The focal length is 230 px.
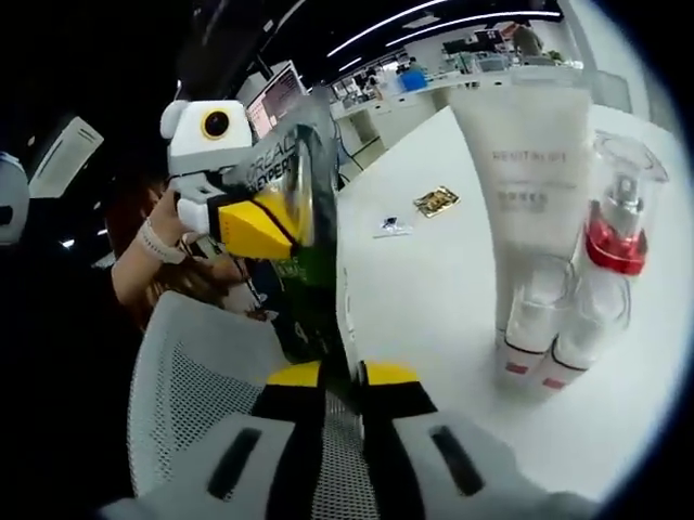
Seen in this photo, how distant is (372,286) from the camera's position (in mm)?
279

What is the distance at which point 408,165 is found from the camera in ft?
1.619

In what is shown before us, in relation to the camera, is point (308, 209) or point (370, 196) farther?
point (370, 196)

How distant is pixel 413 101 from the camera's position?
2051 millimetres

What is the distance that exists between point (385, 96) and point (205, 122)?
2918 millimetres

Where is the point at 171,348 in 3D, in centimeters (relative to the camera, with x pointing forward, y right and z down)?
(15.8, -16.4, 8.4)

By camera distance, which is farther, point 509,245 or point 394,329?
point 394,329

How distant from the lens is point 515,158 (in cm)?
6.1

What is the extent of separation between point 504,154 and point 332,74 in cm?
622.0

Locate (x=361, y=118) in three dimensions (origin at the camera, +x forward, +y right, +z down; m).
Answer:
(3.191, 0.269, -2.288)

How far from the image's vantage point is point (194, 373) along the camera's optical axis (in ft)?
0.517

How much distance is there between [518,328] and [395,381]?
0.060m

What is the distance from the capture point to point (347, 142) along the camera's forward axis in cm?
332.2

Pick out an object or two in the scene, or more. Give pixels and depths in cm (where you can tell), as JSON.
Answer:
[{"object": "white table", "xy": [434, 293], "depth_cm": 22.5}, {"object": "grey mesh chair", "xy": [201, 379]}, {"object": "red collar", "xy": [616, 233]}, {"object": "white tube", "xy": [531, 173], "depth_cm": 5.9}]

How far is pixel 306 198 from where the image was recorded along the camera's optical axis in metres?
0.093

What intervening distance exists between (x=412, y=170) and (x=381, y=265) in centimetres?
28.4

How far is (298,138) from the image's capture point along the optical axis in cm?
8.7

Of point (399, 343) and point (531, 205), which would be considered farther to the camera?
point (399, 343)
